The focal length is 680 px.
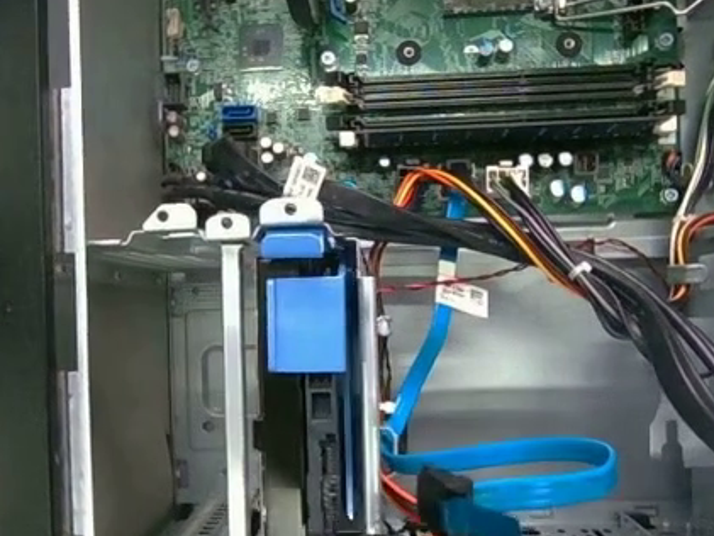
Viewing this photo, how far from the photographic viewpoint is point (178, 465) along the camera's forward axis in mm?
332

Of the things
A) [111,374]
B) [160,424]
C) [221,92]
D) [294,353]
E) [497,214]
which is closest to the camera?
[294,353]

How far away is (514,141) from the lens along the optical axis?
1.040ft

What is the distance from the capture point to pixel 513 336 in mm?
342

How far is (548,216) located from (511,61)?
2.97 inches

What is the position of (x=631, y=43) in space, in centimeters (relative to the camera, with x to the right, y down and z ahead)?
(12.8, -10.5, 33.0)

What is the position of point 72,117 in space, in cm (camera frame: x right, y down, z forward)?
(-7.7, -4.0, 17.8)

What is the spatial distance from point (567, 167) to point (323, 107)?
11.8cm

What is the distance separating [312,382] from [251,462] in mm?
30

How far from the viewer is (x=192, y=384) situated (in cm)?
33.6

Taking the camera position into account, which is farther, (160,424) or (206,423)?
(206,423)

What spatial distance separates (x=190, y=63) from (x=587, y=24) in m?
0.190

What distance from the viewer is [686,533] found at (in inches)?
12.40

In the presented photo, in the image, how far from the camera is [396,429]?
26.0cm

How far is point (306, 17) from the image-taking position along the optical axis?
0.984 feet

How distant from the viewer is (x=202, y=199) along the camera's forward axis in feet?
0.962

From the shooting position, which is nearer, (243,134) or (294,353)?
(294,353)

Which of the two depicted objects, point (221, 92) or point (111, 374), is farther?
point (221, 92)

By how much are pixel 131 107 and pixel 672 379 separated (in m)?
0.229

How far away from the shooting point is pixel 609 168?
1.071 feet

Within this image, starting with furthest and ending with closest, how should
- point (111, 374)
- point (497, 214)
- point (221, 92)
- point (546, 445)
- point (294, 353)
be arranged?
point (221, 92), point (497, 214), point (111, 374), point (546, 445), point (294, 353)

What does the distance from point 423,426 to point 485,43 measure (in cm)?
18.7

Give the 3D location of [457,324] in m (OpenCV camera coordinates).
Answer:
(0.050, 0.029, 0.342)
